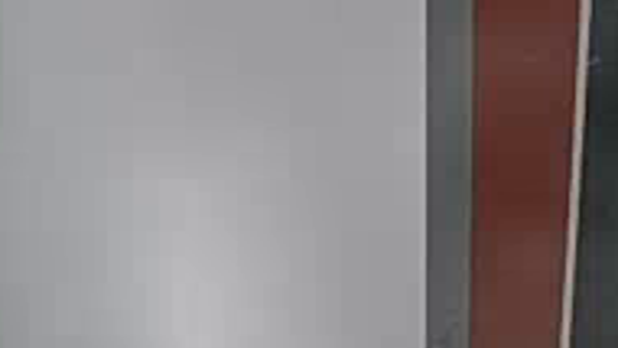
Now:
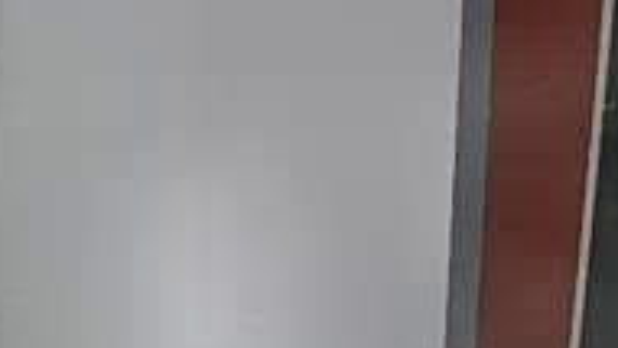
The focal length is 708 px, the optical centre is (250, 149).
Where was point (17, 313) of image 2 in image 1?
out of view
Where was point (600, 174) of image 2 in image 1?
[586, 129]
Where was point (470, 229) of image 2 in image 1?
[459, 187]
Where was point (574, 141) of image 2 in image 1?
[559, 97]
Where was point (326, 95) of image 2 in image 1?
[291, 0]
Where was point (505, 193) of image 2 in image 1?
[493, 151]
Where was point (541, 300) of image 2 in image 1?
[533, 257]
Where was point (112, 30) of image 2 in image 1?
out of view
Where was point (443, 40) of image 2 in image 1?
out of view
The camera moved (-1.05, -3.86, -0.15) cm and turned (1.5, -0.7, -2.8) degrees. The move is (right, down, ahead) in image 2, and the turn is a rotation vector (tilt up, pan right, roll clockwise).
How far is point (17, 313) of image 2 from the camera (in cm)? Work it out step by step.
In image 1: out of view, so can't triangulate
Estimated depth ~ 27.2 cm
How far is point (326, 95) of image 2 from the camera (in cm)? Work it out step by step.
In image 1: (291, 0)
Lens distortion: small
Without the rotation = (291, 0) rotated by (-1.5, 0.7, 2.8) degrees = (306, 22)
Parallax in y = 22 - 95 = -73 px
Pixels from centre = 22 - 149 = -127 px
Depth = (focal length * move down - pixels from centre * move ahead) / parallax = (708 * (-3.86) - (-127) * (-0.15)) / (-73) = (-2732.88 - 19.05) / (-73) = -2751.93 / (-73) = 37.7 cm
